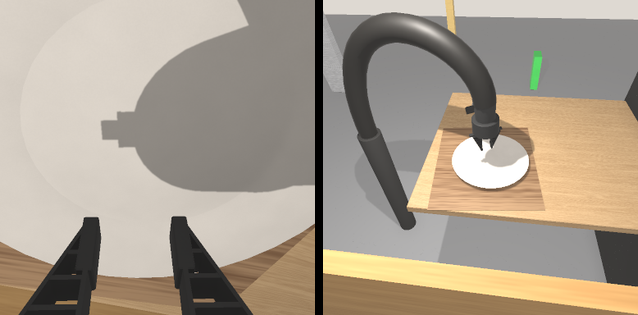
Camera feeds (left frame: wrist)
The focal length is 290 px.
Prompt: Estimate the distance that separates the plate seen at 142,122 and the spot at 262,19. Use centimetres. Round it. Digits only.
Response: 8

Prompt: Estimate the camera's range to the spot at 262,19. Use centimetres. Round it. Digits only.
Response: 14

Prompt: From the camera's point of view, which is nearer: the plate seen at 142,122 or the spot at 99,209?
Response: plate seen at 142,122

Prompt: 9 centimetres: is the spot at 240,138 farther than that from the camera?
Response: Yes.

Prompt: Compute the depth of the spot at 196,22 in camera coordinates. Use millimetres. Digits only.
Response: 134

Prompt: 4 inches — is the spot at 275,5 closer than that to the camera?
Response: No.

